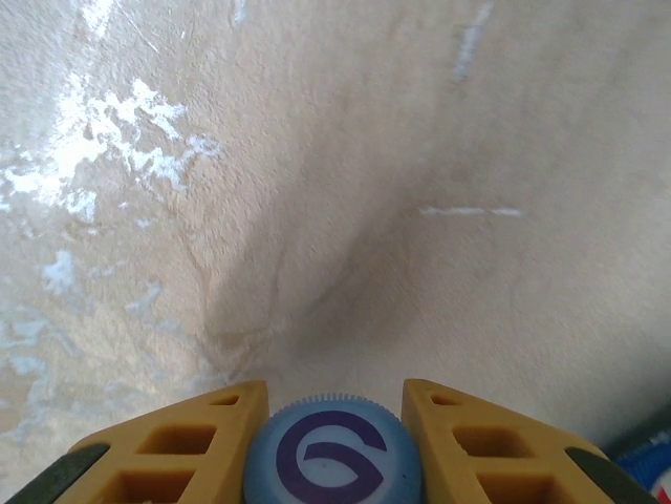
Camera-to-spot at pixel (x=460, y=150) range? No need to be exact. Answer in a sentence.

The distance between the lens and the spot at pixel (x=460, y=150) is 0.08m.

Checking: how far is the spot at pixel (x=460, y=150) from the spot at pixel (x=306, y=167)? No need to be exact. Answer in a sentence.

The actual distance between the spot at pixel (x=460, y=150) and the spot at pixel (x=306, y=167) is close to 0.03m.

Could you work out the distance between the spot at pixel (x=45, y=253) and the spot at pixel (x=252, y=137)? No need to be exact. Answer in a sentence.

Between the spot at pixel (x=45, y=253) and the spot at pixel (x=252, y=137), the distance is 0.05m.

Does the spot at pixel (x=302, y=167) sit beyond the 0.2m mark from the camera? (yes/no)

no

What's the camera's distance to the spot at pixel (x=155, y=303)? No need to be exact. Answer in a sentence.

The spot at pixel (x=155, y=303) appears at a camera distance of 0.09m.

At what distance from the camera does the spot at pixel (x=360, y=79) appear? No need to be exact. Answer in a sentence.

Relative to the camera, the spot at pixel (x=360, y=79) sits at a depth of 0.07m.

